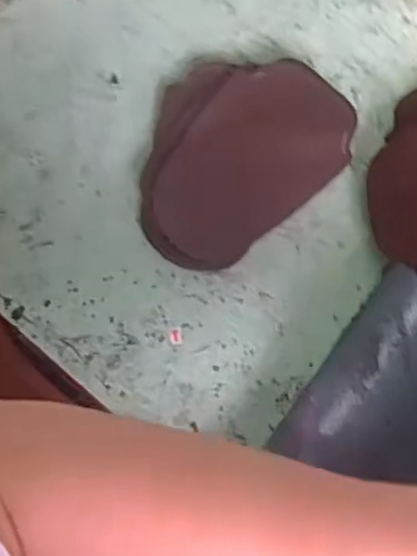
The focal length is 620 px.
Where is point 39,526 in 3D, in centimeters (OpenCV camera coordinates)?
(-6.3, 9.4, 25.0)

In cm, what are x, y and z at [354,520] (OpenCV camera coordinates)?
(6.0, 9.8, 25.1)

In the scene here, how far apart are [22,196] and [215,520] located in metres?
0.281

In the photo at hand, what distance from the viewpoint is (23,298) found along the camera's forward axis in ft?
1.411

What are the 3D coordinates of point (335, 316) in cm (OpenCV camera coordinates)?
(8.5, 2.5, 40.3)

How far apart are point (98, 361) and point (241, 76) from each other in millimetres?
225

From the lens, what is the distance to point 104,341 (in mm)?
417

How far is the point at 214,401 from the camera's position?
0.399 m

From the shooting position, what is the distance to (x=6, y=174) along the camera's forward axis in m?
0.455

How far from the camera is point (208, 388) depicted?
0.402 m

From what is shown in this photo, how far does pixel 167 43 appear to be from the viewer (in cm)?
47.1

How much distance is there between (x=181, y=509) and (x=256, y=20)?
36.8 centimetres

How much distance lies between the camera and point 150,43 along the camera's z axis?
47.2cm

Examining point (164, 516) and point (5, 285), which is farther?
point (5, 285)

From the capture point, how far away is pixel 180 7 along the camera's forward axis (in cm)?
47.9

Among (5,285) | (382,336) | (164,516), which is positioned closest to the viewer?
(164,516)

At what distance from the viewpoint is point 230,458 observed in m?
0.261

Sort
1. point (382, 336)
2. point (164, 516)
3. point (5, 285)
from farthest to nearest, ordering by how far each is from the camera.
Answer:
point (5, 285)
point (382, 336)
point (164, 516)

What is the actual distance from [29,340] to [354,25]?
33.1 centimetres

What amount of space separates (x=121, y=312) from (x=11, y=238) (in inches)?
3.72

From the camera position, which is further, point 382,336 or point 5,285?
point 5,285

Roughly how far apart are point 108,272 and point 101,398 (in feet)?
0.271
